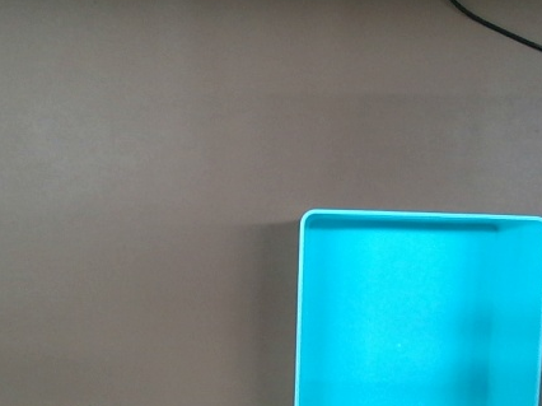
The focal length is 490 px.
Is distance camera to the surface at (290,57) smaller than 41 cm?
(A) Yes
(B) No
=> (B) No
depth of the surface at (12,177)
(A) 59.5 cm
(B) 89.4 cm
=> (A) 59.5 cm
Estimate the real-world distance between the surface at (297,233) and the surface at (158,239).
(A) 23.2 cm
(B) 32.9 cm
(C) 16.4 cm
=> (C) 16.4 cm
